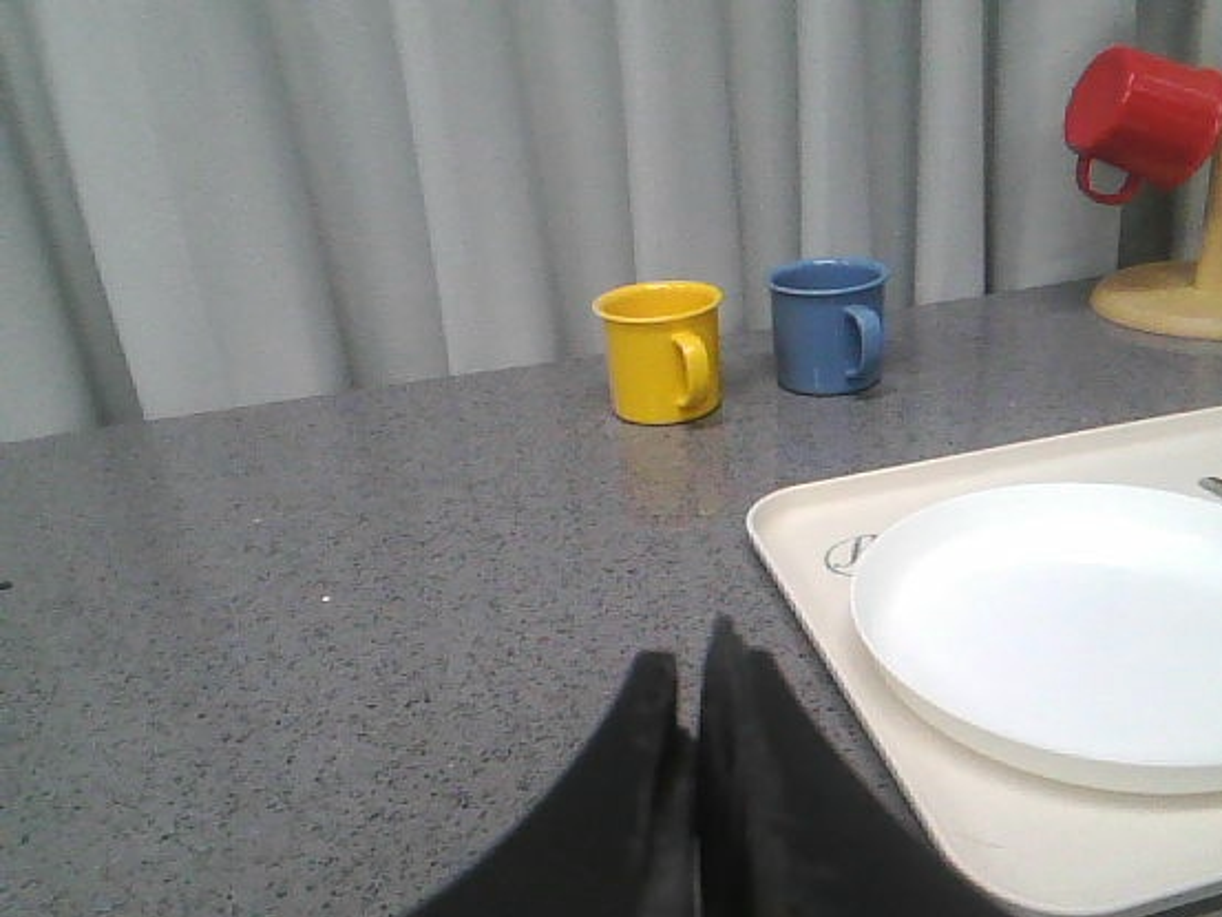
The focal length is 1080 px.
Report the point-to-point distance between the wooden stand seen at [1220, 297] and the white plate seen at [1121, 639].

419 mm

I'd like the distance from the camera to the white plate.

405 mm

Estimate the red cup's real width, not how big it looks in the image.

89 mm

